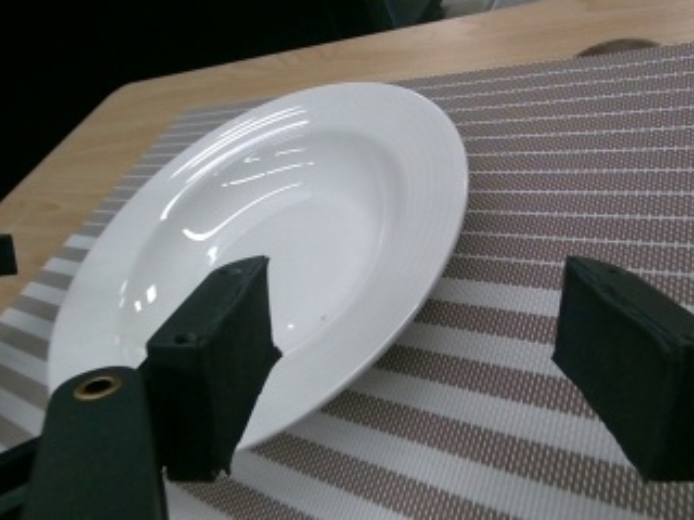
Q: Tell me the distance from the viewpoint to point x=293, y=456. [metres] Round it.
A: 0.18 metres, roughly.
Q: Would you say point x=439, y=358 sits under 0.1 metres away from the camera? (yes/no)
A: no
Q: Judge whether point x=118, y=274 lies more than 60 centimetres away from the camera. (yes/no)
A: no
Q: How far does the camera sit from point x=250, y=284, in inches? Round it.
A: It's roughly 3 inches from the lens.
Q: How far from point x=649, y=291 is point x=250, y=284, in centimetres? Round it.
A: The distance is about 7 centimetres.
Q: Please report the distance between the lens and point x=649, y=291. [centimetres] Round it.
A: Roughly 8 centimetres from the viewpoint.
